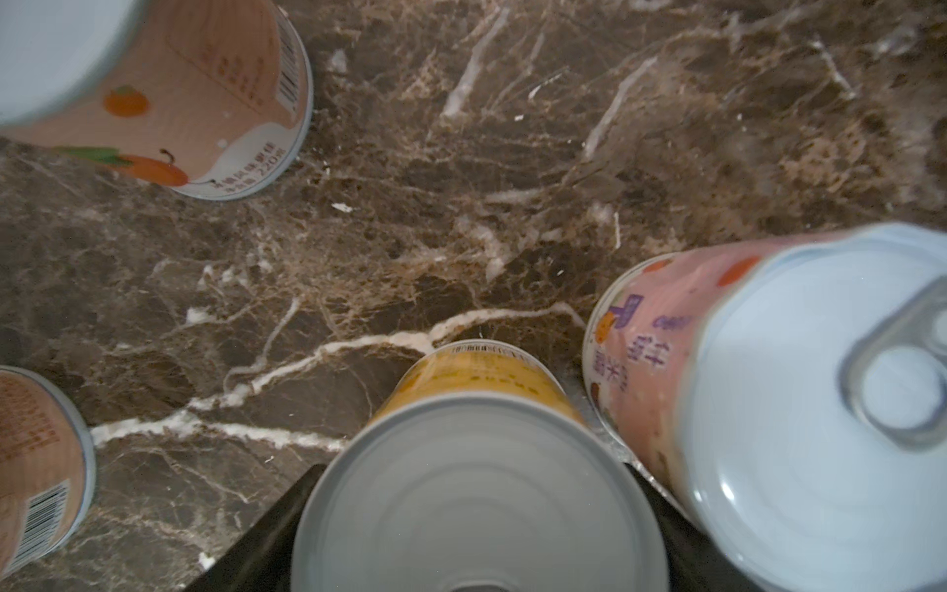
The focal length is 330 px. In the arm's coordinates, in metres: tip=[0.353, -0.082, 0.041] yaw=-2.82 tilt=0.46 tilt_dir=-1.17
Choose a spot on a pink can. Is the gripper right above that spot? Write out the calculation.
Pink can: at (768, 410)
Spot straight below the gripper: (466, 487)
Gap right in the image ≈ 0.060 m
Gap up in the image ≈ 0.029 m
Image right, in the arm's axes = (cos(yaw), sin(yaw)) = (cos(-2.82), sin(-2.82)) = (-0.949, -0.316)
Image up, in the arm's axes = (-sin(yaw), cos(yaw)) = (0.316, -0.949)
Move = gap right × image right + gap up × image up = 0.060 × (-0.949, -0.316) + 0.029 × (0.316, -0.949) = (-0.048, -0.046) m
Target = tip + move = (0.353, -0.082) + (-0.048, -0.046) = (0.305, -0.128) m
Length of the move = √((-0.048)² + (-0.046)²) = 0.066 m
Lined up (within 0.02 m)? 0.066 ≥ 0.02, so no
